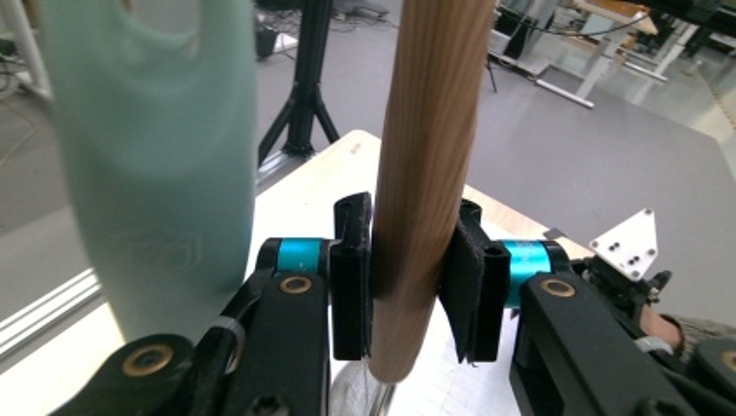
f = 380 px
I want to know how far the surface at (407, 162) is from the surface at (322, 299).
Answer: 0.1 feet
Looking at this photo, is the surface at (504, 169) or the surface at (407, 162) farther from where the picture was taken?
Answer: The surface at (504, 169)
the camera and the surface at (322, 299) less than 0.46 feet apart?
Answer: Yep
Which is the closer of the two, the surface at (131, 373) or the surface at (646, 141)?
Answer: The surface at (131, 373)
